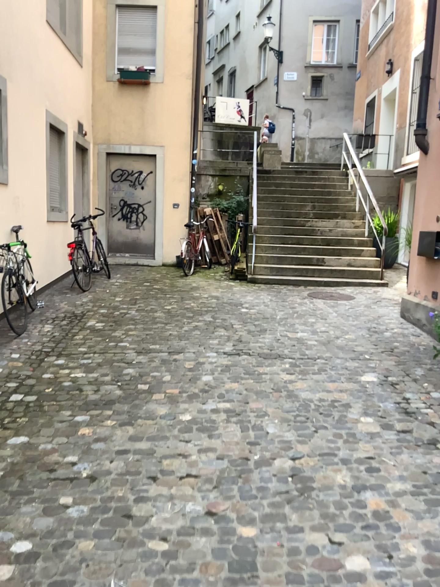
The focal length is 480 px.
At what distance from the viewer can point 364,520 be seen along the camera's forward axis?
2.31 meters

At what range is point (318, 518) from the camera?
233 cm

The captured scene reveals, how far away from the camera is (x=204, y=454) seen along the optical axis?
2877 millimetres

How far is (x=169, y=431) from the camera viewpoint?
3143mm

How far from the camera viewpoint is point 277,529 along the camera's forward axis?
2254 mm

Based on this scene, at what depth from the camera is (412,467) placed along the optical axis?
2.75 metres

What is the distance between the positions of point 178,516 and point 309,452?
0.94 meters

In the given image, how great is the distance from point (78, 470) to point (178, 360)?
1836 millimetres

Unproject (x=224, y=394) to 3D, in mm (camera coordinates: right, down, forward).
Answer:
(42, 825, 3723)

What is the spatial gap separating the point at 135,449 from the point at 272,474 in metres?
0.84

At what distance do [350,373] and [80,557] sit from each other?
2744 millimetres

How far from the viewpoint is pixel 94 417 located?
10.9 ft

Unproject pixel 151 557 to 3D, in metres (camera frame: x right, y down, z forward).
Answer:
(-0.29, 1.16, 2.08)

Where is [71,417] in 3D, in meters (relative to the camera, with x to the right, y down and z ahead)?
(-1.01, 0.89, 3.31)

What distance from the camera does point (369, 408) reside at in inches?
138

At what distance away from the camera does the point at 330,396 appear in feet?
12.1
